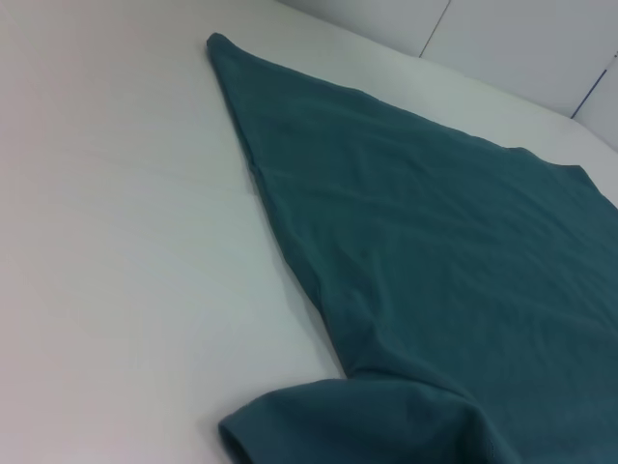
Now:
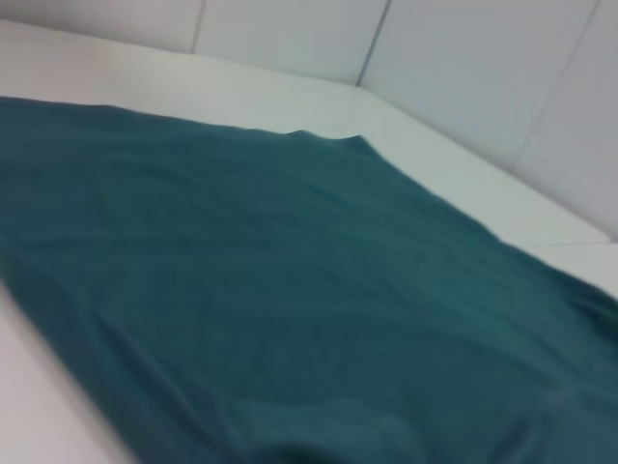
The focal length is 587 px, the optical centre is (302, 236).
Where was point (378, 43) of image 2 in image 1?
[604, 80]
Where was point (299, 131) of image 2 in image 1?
[520, 149]
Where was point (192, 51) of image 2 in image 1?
[421, 56]
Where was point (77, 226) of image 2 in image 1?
[345, 185]
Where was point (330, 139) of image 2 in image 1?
[550, 163]
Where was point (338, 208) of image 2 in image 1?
[559, 228]
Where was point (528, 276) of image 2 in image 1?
out of view
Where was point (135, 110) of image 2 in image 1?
[378, 99]
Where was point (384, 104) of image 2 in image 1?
[599, 142]
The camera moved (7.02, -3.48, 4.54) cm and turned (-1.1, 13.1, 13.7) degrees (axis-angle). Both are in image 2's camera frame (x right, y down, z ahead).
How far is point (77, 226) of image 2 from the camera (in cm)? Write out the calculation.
Match in image 1: (345, 185)
Lens distortion: small
Without the rotation = (345, 185) rotated by (1.1, -13.1, -13.7) degrees = (196, 180)
Parallax in x = 196 - 77 = 119 px
Pixels from centre = 196 - 302 = -106 px
Depth = (focal length * move right - pixels from centre * move ahead) / parallax = (587 * 7.02 - (-106) * 4.54) / 119 = (4120.74 - (-481.24)) / 119 = 4601.98 / 119 = 38.7 cm
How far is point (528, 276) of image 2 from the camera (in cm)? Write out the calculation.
Match in image 1: out of view, so can't triangulate
Depth by eye ≈ 58.6 cm
